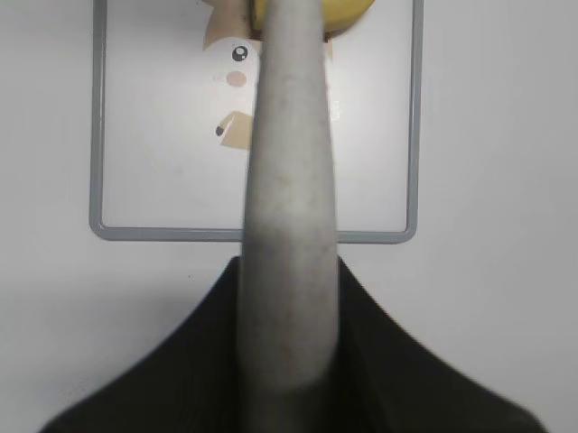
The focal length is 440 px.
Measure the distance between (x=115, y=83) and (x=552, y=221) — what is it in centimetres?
32.6

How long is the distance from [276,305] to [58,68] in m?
0.278

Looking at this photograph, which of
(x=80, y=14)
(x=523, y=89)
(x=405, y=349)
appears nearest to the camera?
(x=405, y=349)

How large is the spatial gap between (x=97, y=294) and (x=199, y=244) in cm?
7.5

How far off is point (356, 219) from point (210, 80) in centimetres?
13.9

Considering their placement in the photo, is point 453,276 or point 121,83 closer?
point 121,83

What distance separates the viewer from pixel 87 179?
298mm

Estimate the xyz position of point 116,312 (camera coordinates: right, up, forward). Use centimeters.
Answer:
(-11.9, -7.7, 30.3)

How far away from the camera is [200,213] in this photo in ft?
0.992

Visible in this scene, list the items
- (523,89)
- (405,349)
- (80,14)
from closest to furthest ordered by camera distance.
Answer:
(405,349) → (80,14) → (523,89)

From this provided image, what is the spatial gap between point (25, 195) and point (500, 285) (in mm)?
339

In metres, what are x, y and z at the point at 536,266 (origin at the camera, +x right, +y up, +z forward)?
(0.184, -0.050, 0.334)

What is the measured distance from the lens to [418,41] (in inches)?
12.39

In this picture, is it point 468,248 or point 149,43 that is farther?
point 468,248

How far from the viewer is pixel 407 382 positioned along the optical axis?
6.6 cm

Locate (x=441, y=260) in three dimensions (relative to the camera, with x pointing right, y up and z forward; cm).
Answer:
(11.0, -4.4, 32.6)

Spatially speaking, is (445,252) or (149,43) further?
(445,252)

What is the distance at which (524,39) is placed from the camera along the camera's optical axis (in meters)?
0.323

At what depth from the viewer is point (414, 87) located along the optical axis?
0.316m

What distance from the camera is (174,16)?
11.69 inches

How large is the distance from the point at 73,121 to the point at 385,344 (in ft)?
0.923

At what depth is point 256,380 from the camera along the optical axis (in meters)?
0.085

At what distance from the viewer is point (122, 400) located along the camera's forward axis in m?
0.062
